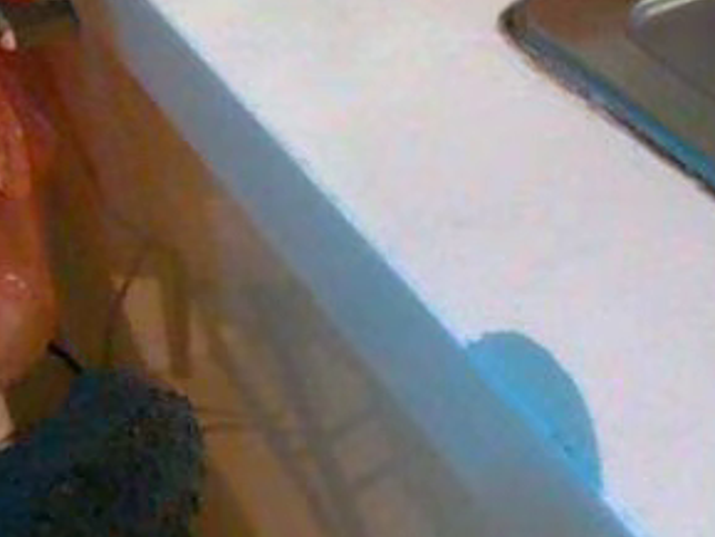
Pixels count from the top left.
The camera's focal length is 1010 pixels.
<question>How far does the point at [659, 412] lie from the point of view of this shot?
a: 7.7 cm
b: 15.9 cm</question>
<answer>b</answer>
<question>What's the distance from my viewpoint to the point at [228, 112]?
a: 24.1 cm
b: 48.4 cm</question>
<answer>a</answer>
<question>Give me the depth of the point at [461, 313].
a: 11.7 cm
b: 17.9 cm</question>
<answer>b</answer>
